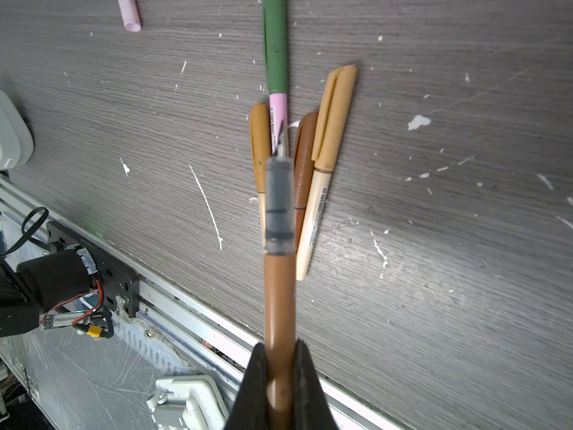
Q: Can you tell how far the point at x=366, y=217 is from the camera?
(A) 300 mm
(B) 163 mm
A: B
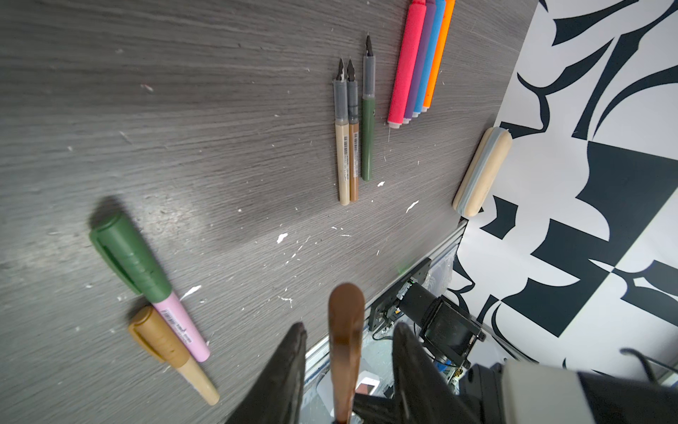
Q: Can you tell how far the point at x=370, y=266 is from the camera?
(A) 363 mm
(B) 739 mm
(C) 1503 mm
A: A
